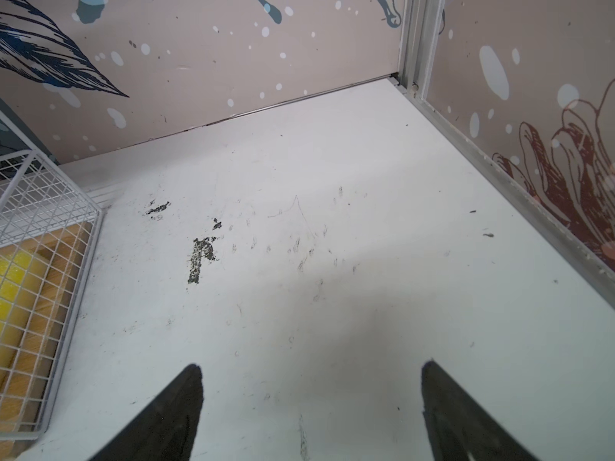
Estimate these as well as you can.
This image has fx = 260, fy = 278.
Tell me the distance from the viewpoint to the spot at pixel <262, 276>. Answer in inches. roughly 8.7 inches
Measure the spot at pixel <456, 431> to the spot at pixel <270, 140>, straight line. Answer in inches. roughly 12.8 inches
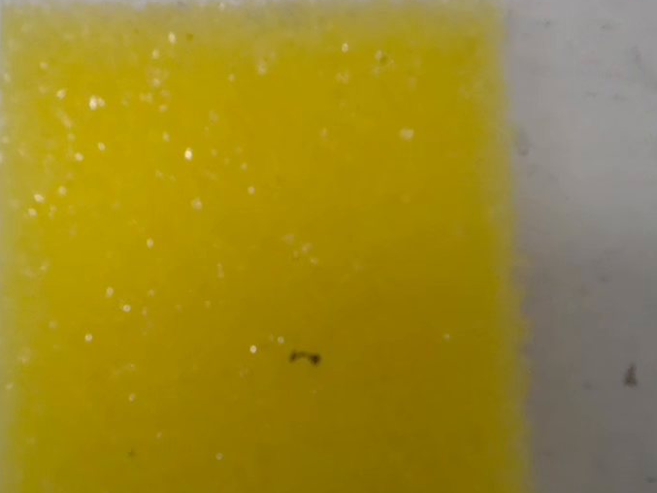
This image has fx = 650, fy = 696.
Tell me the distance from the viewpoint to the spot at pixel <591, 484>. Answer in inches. roughly 4.0 inches
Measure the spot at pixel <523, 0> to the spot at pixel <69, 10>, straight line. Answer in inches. roughly 3.0 inches
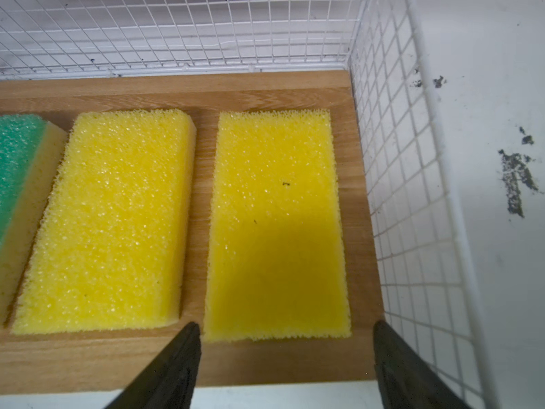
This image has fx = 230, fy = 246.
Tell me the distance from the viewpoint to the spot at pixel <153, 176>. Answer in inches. roughly 5.3 inches
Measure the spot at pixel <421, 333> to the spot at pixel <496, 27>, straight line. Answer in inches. roughly 10.3 inches
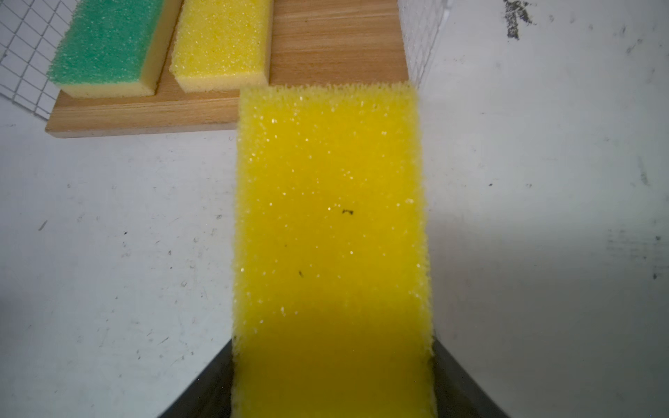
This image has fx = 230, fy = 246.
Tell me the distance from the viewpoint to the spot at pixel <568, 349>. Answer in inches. roughly 5.7 inches
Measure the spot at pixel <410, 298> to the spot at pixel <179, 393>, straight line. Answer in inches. roughly 6.4 inches
